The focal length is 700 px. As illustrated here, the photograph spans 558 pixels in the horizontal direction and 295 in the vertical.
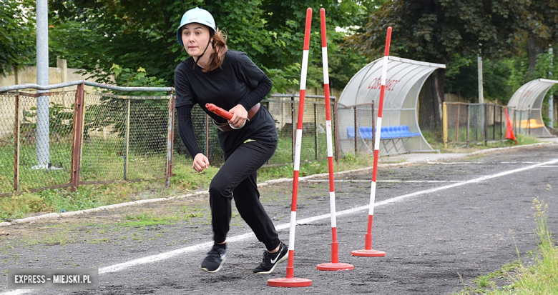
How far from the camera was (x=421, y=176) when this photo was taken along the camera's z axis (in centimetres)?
1453

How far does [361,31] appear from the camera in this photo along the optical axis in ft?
118

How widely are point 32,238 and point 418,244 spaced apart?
384 centimetres

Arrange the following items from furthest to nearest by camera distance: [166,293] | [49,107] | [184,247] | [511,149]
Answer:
[511,149], [49,107], [184,247], [166,293]

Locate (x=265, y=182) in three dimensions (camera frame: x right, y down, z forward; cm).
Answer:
(-26, 65, 1291)

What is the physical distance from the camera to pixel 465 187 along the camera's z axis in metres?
11.8

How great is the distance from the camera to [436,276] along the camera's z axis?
493cm

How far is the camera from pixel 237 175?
15.7 ft

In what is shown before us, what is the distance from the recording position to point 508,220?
7.89m

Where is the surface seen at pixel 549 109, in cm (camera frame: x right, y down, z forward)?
(1702, -239, 4388)

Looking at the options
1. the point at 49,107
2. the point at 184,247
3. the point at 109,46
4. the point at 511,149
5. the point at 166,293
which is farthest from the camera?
the point at 511,149

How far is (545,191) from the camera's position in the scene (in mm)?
10930

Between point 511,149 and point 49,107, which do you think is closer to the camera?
point 49,107

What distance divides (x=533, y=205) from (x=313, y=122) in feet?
24.8

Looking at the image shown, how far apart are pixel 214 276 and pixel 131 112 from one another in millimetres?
6571

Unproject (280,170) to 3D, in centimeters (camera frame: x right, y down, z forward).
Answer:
(2, 48, 1470)

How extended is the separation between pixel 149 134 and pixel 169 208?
2290 millimetres

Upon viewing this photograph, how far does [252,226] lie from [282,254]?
327mm

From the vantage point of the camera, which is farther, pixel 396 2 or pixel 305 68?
pixel 396 2

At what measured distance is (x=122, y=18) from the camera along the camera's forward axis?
17062 millimetres

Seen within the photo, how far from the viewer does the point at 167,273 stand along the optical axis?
204 inches

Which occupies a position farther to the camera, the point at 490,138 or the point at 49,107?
the point at 490,138

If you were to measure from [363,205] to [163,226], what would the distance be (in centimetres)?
310
